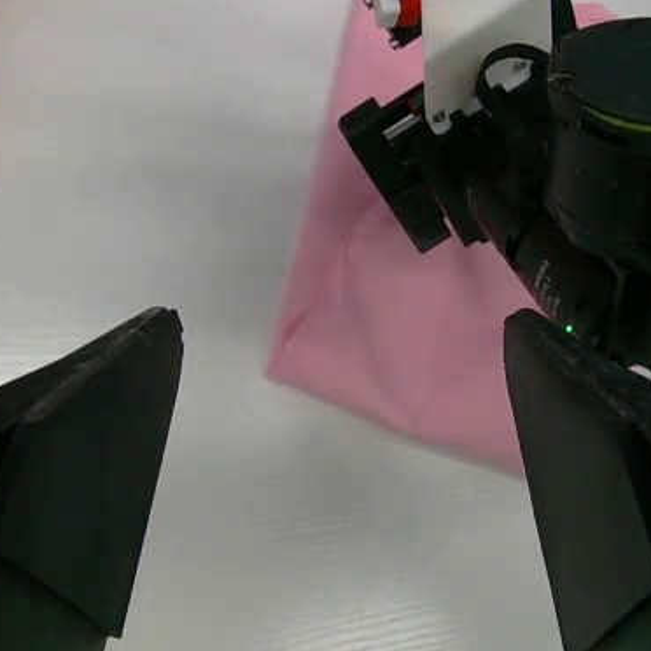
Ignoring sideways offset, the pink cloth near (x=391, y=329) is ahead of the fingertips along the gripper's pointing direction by 134mm.
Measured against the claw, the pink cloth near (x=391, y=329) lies right.
